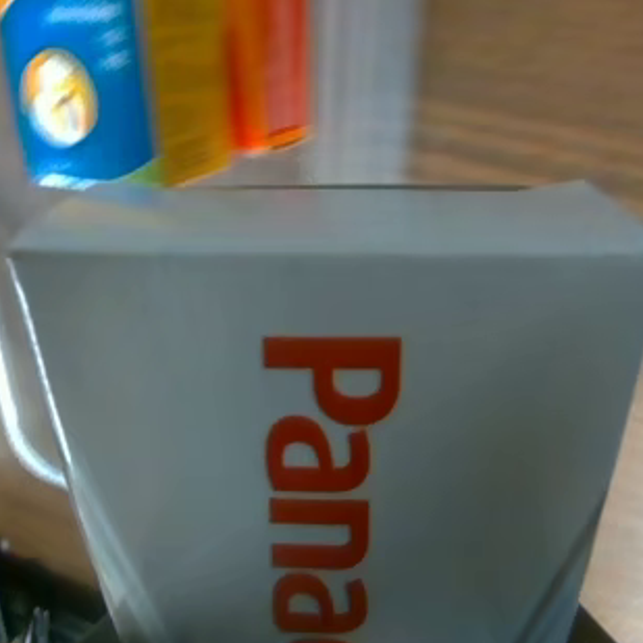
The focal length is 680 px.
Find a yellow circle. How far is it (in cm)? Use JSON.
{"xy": [57, 84], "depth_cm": 20.6}
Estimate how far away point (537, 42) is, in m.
0.226
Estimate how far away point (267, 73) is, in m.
0.238
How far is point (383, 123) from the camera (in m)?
0.258
